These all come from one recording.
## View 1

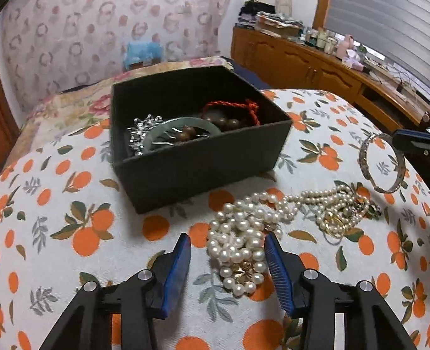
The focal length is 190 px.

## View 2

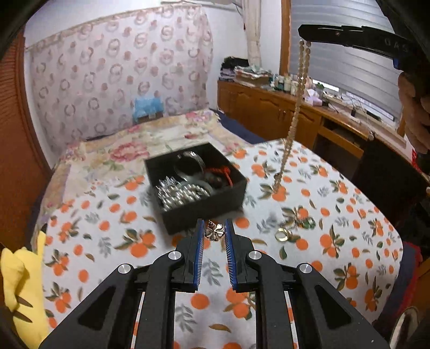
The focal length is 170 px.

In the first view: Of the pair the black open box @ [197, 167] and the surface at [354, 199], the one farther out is the surface at [354, 199].
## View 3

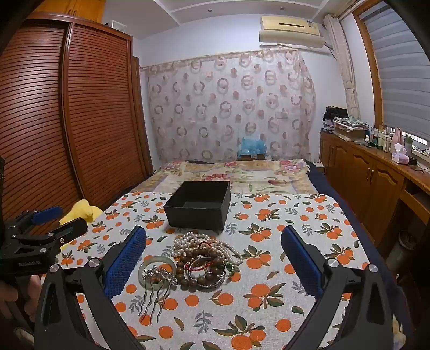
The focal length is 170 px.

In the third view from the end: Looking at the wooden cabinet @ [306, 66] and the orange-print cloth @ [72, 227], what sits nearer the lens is the orange-print cloth.
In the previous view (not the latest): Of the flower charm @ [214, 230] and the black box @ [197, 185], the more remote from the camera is the black box.
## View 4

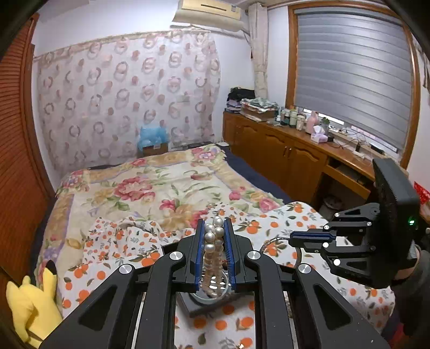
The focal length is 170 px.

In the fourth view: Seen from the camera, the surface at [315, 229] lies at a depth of 174 mm.
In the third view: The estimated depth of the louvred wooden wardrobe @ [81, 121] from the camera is 725 mm.
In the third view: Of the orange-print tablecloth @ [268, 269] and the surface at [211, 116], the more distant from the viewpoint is the surface at [211, 116].
